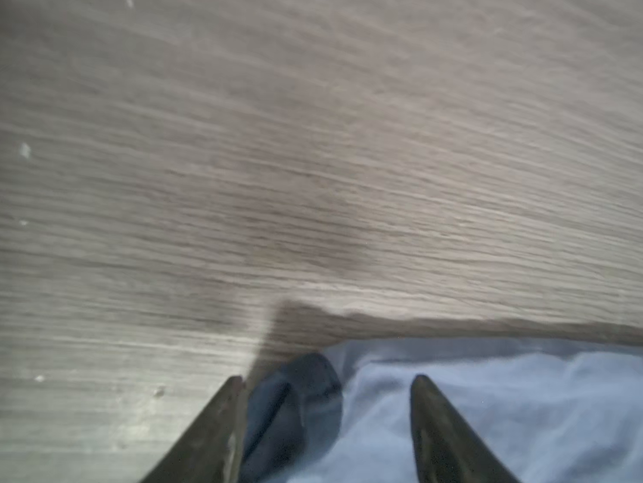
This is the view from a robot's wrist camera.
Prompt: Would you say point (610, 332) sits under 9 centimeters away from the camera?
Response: No

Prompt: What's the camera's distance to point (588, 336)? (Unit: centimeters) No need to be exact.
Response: 15 centimeters

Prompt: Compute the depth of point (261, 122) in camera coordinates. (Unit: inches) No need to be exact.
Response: 4 inches

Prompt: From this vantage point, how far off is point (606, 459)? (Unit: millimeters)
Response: 171 millimeters

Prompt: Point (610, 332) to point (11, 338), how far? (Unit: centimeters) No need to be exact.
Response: 27 centimeters

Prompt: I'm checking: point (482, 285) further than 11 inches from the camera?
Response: No

